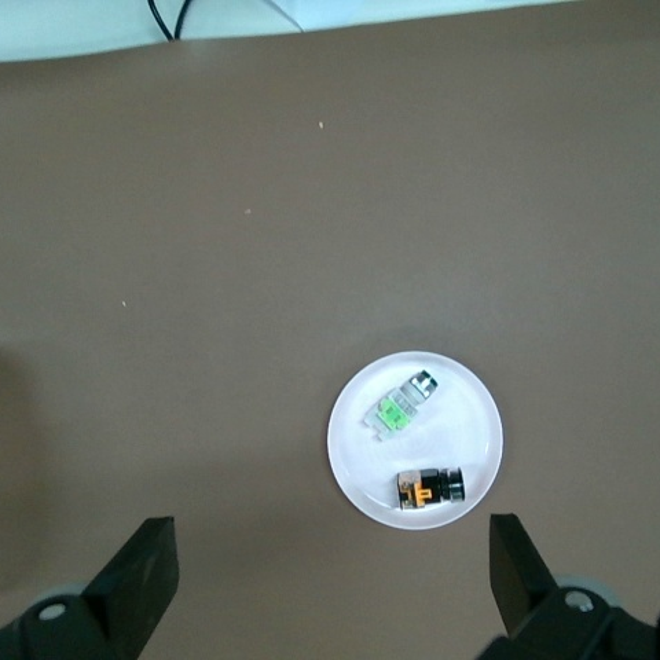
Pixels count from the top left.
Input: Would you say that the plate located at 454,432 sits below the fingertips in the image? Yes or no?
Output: no
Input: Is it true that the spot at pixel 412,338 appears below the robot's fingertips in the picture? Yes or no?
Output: no
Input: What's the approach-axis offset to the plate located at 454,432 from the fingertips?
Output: 40.0 centimeters
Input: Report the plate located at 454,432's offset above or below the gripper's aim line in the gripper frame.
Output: down by 9.5 centimeters
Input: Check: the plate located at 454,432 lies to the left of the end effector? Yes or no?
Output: no
